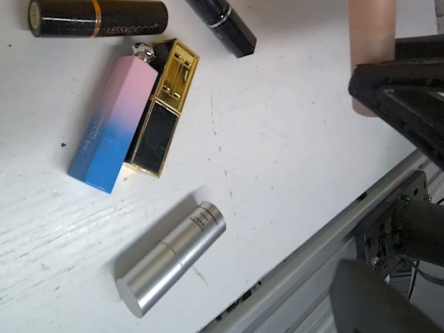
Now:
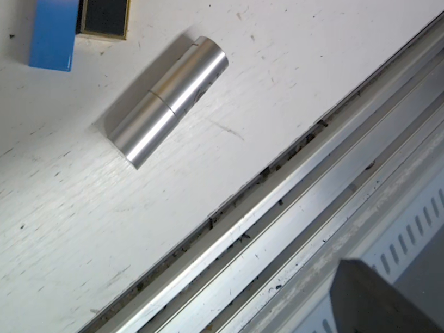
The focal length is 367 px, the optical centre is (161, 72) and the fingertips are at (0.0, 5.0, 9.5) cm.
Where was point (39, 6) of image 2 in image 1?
[104, 131]
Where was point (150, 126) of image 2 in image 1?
[159, 278]
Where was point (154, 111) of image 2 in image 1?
[165, 263]
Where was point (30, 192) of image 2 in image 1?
[28, 303]
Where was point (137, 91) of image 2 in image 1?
[152, 236]
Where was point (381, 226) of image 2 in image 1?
out of view
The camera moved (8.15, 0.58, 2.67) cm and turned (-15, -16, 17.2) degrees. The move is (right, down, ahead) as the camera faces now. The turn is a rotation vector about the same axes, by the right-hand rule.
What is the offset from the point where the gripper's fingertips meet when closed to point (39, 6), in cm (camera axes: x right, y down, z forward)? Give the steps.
Same point in image 1: (104, 131)
Lens distortion: small
With the camera's turn undone = (104, 131) rotated by (15, 16, -17.2) degrees = (212, 34)
Shift in x = 212 - 39 = 173 px
Pixels from centre = 212 - 161 = 51 px
Depth = (focal length · move right - pixels from centre · move ahead) / shift = (367 · 8.15 - 51 · 2.67) / 173 = (2991.05 - 136.17) / 173 = 2854.88 / 173 = 16.5 cm
Right of the camera ≈ -5.5 cm
Down from the camera ≈ -2.8 cm
Offset = (right, down, depth) - fingertips = (-5.5, -2.8, 16.5) - (0.0, 5.0, 9.5) = (-5.5, -7.8, 7.0) cm
Between the fingers? no
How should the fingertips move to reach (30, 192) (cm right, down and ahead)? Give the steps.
Same point in image 1: (28, 303)
Lens distortion: small
With the camera's turn undone = (28, 303) rotated by (15, 16, -17.2) degrees = (193, 191)
Shift in x = 193 - 30 = 163 px
Pixels from centre = 193 - 161 = 32 px
Depth = (focal length · move right - pixels from centre · move ahead) / shift = (367 · 8.15 - 32 · 2.67) / 163 = (2991.05 - 85.44) / 163 = 2905.61 / 163 = 17.8 cm
Right of the camera ≈ -6.4 cm
Down from the camera ≈ 5.5 cm
Offset = (right, down, depth) - fingertips = (-6.4, 5.5, 17.8) - (0.0, 5.0, 9.5) = (-6.4, 0.5, 8.3) cm
Between the fingers? no
